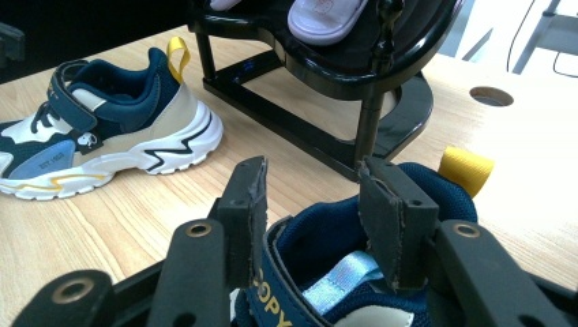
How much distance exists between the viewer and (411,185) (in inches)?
3.23

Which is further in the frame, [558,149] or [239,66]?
[239,66]

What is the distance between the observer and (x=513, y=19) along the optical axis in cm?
169.9

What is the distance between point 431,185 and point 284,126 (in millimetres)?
207

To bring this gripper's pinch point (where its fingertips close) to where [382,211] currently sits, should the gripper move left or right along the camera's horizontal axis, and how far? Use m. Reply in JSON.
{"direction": "right", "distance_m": 0.018}

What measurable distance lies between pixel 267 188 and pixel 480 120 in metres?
0.259

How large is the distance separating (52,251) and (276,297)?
0.727 feet

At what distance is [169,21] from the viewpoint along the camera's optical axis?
0.612 m

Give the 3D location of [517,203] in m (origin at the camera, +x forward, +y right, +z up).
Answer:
(0.252, 0.197, -0.035)

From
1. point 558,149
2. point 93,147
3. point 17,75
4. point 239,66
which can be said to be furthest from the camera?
point 17,75

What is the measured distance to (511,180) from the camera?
0.271m

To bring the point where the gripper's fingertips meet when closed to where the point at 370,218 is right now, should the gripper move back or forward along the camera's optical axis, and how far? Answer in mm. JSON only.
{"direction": "back", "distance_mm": 19}

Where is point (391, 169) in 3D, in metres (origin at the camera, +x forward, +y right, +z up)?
(0.093, 0.032, -0.002)

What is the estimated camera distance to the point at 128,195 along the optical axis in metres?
0.272

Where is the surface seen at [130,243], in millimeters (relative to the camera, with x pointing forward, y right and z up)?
(236, -126, -64)

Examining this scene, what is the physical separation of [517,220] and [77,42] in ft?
2.209

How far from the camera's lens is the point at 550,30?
127.8 centimetres

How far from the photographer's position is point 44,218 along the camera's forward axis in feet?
0.837

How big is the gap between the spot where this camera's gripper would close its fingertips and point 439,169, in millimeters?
66

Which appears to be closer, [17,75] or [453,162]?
[453,162]

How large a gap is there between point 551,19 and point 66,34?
1.721 meters

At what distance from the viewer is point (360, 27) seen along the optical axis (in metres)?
0.239

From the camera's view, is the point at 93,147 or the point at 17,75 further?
the point at 17,75

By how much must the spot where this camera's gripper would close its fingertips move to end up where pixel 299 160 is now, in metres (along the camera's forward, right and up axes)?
(0.187, 0.002, 0.009)

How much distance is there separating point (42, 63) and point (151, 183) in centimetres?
39.9

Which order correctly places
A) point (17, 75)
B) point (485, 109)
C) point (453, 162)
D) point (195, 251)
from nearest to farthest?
1. point (195, 251)
2. point (453, 162)
3. point (485, 109)
4. point (17, 75)

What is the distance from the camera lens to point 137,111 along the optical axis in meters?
0.243
